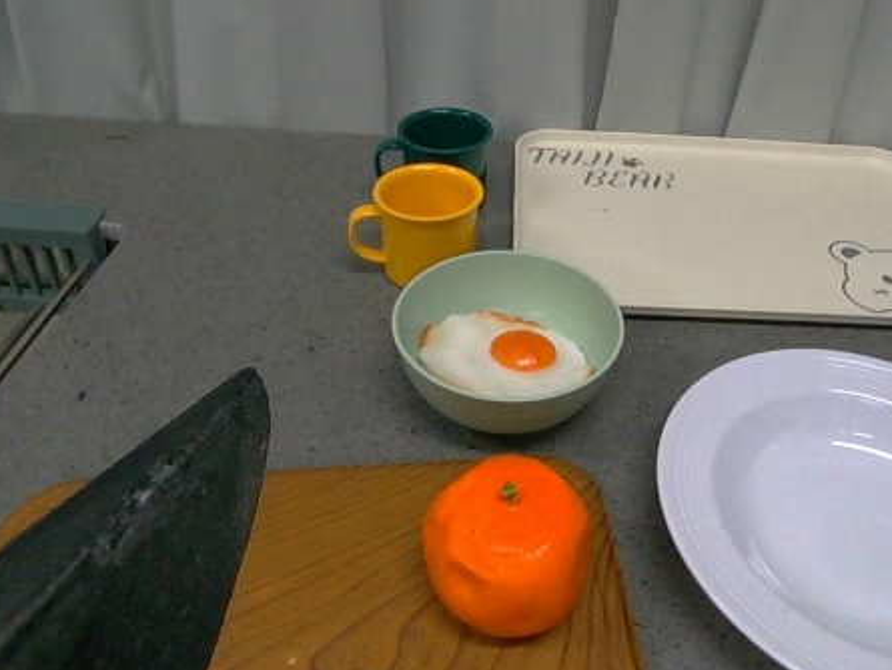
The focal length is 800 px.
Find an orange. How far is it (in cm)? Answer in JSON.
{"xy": [508, 540], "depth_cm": 32.3}
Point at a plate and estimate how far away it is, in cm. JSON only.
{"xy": [800, 482], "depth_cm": 43.8}
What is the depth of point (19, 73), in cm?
76.3
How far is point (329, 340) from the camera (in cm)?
52.0
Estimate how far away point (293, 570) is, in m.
0.365
